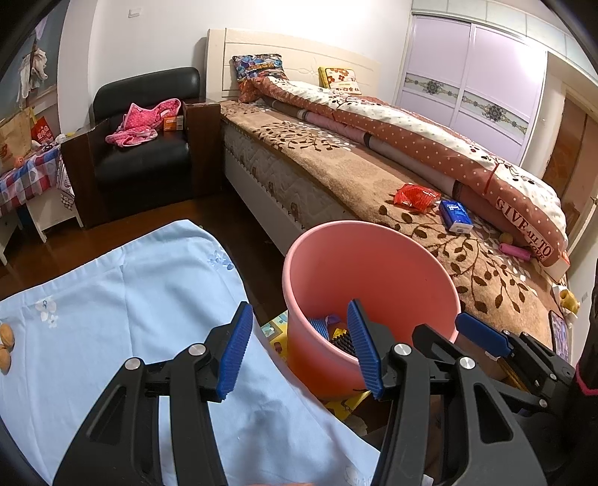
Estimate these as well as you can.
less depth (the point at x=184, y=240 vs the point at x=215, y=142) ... The point at x=184, y=240
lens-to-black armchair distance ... 90 cm
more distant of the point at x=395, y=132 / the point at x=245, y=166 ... The point at x=245, y=166
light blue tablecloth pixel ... x=111, y=318
